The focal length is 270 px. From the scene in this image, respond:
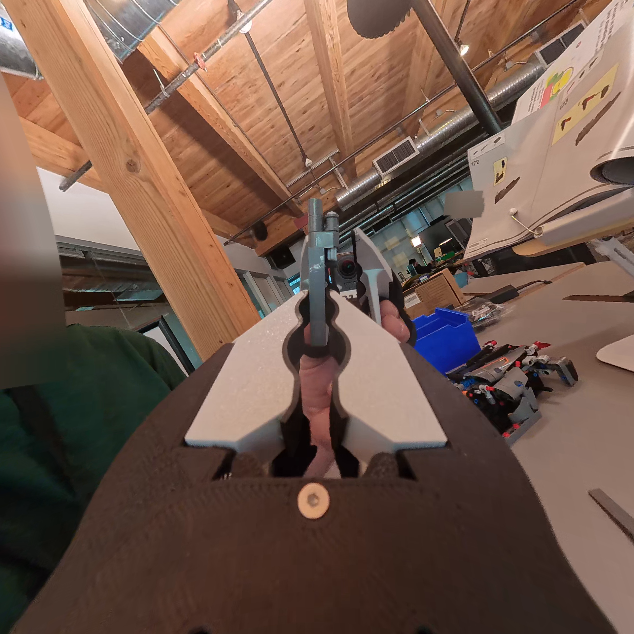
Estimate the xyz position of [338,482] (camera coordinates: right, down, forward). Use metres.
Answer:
(0.004, 0.033, 0.052)

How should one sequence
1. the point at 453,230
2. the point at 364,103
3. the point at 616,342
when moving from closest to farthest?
the point at 616,342 → the point at 453,230 → the point at 364,103

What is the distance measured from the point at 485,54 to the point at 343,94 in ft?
9.636

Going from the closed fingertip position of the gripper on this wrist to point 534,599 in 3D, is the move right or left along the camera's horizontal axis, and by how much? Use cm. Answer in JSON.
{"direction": "right", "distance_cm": 3.1}

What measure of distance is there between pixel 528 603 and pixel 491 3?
5722mm

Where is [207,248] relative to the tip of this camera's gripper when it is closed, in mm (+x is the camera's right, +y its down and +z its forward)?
(-351, -203, 697)

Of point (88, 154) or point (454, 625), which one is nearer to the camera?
point (454, 625)

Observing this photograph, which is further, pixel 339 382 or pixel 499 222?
pixel 499 222

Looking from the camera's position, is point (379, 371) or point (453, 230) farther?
point (453, 230)

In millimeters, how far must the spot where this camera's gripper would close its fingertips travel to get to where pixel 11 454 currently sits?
305

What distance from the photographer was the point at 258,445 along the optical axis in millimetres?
66

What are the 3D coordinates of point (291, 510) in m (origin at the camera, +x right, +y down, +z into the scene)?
(-0.005, 0.035, 0.048)

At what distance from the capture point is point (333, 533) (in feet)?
0.148

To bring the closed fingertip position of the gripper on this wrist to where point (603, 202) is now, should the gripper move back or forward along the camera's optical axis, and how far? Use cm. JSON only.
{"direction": "forward", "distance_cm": 9.0}

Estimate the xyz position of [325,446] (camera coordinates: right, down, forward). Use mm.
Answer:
(7, 117, 241)

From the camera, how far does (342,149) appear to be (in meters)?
4.273

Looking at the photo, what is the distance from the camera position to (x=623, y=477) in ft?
0.653

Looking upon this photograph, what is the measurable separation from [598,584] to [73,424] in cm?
42.9

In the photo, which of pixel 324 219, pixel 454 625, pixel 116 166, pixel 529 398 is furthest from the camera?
pixel 116 166

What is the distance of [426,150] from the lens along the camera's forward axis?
14.599 ft

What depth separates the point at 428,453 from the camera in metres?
0.062

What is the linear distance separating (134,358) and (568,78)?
2.292ft

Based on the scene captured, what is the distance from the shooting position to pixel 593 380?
0.304 metres

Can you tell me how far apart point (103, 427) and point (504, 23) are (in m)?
5.822

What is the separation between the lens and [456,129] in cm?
435.1

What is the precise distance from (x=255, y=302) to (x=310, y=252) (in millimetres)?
4798

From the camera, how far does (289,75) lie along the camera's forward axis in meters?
2.871
